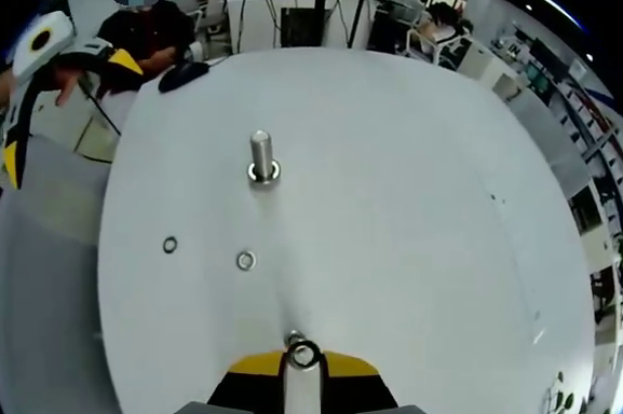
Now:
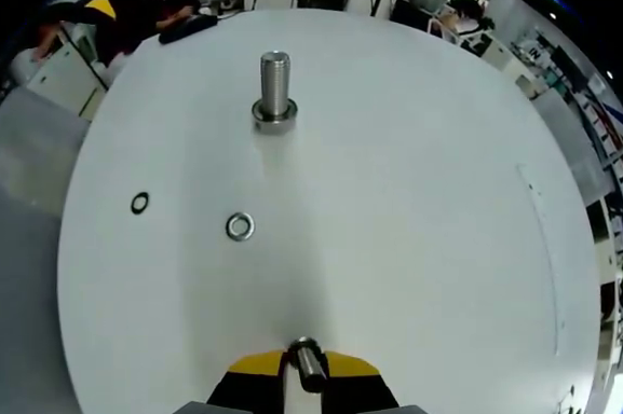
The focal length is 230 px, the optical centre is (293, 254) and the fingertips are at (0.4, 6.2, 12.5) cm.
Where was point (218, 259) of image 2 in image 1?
[232, 284]
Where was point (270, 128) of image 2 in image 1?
[261, 186]
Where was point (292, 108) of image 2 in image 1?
[277, 169]
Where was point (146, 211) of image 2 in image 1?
[175, 252]
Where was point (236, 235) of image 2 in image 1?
[244, 266]
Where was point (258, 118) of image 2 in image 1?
[252, 178]
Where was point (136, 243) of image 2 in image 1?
[170, 275]
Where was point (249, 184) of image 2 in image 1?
[248, 228]
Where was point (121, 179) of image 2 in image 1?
[148, 223]
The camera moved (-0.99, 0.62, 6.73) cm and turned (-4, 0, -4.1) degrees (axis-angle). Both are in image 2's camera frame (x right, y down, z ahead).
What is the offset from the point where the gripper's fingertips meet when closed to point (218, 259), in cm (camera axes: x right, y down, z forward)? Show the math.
Match in image 1: (232, 284)
Lens distortion: small
Corrected for the turn = (232, 284) rotated by (4, 0, 4.1) degrees = (231, 263)
Parallax in x = 231 - 218 = 13 px
Pixels from centre = 231 - 293 = -62 px
Depth = (focal length * move right - pixels from centre * move ahead) / parallax = (230 * (-0.99) - (-62) * 6.73) / 13 = (-227.7 - (-417.26)) / 13 = 189.56 / 13 = 14.6 cm
Right of the camera ≈ -4.9 cm
Down from the camera ≈ 0.3 cm
From the fingertips = (right, down, depth) - fingertips = (-4.9, 0.3, 14.6) - (0.4, 6.2, 12.5) = (-5.3, -5.9, 2.1) cm
Between the fingers? no
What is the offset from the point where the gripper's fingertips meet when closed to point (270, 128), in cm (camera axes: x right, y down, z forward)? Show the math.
Match in image 1: (261, 186)
Lens distortion: too large to triangulate
Depth by eye ≈ 15.8 cm
Right of the camera ≈ -1.8 cm
Down from the camera ≈ -9.7 cm
From the fingertips = (right, down, depth) - fingertips = (-1.8, -9.7, 15.8) - (0.4, 6.2, 12.5) = (-2.2, -15.9, 3.3) cm
Between the fingers? no
